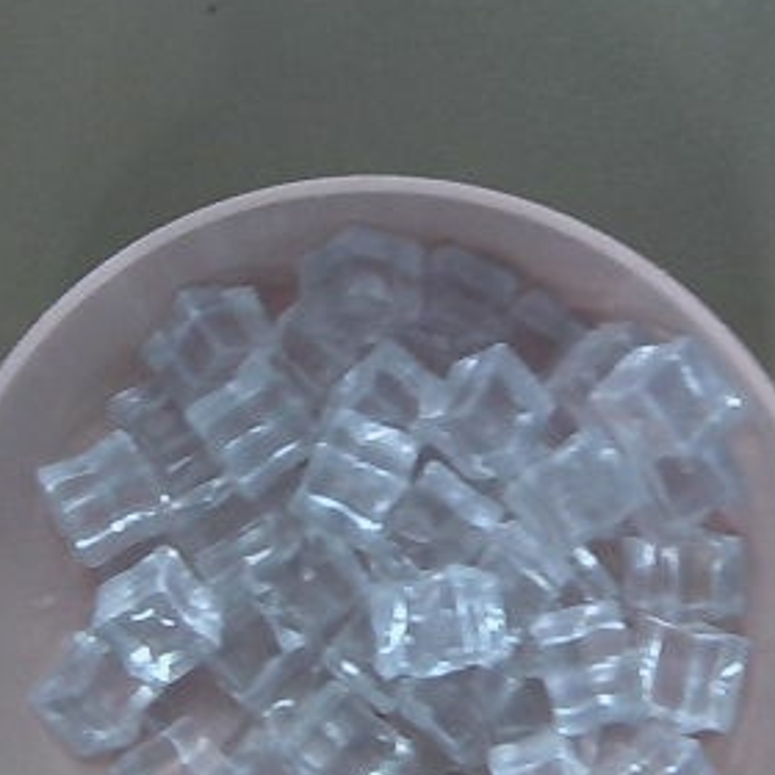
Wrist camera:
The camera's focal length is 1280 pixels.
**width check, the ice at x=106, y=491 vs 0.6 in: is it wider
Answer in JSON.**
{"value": true}

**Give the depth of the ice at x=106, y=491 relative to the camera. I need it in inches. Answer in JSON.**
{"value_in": 12.1}

